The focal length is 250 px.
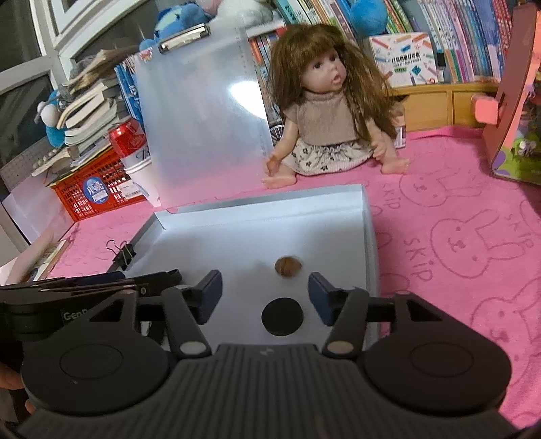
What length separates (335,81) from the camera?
0.951 feet

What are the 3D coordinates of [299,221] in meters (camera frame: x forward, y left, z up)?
(0.284, -0.036, -0.007)

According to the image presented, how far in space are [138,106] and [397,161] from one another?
0.468 metres

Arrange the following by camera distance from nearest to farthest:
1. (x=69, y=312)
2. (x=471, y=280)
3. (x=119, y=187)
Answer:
(x=69, y=312)
(x=471, y=280)
(x=119, y=187)

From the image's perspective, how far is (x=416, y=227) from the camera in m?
0.225

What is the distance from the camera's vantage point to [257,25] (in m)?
0.348

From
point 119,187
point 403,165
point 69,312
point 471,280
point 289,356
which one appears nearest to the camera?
point 289,356

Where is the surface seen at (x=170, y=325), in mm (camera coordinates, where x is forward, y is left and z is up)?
(66, 28, -33)

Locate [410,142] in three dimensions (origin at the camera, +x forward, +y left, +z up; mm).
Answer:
(369, -246, 124)

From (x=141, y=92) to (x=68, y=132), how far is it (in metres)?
0.243

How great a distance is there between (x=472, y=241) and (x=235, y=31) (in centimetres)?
45.4

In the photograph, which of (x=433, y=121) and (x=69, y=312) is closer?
(x=69, y=312)

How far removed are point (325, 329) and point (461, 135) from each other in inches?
16.04

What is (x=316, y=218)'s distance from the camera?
277 mm

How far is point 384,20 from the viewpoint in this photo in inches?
11.33

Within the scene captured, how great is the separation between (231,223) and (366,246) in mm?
173

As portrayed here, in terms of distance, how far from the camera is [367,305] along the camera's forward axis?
0.261 feet

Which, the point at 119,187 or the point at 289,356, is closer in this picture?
the point at 289,356

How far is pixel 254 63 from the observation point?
364 millimetres

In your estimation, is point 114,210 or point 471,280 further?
point 114,210

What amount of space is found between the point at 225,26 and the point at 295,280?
41.7 cm

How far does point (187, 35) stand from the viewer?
34.7cm

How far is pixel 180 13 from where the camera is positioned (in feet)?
1.184
